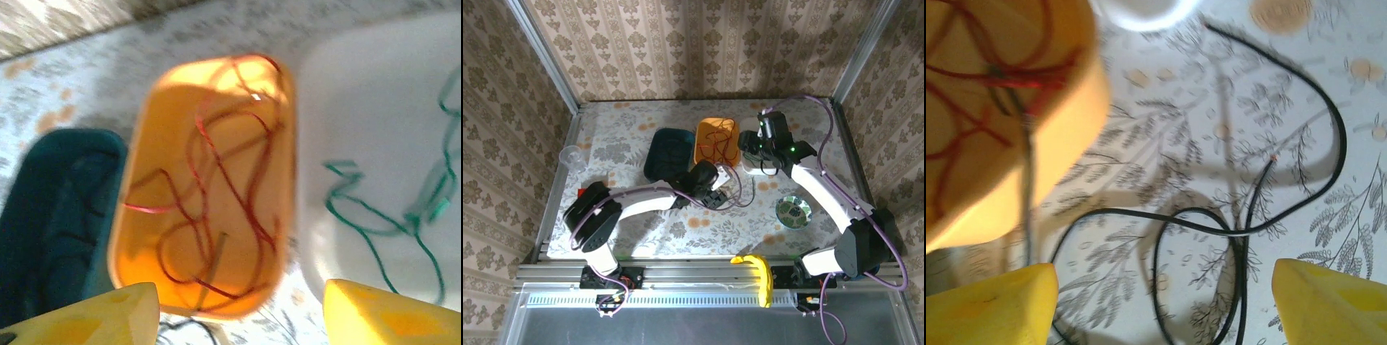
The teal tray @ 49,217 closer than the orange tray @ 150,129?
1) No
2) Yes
1) No
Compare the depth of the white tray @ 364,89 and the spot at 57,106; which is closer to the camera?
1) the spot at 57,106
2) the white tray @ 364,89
2) the white tray @ 364,89
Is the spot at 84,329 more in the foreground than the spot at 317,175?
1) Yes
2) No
1) Yes
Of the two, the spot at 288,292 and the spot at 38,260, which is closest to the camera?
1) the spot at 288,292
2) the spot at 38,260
1) the spot at 288,292
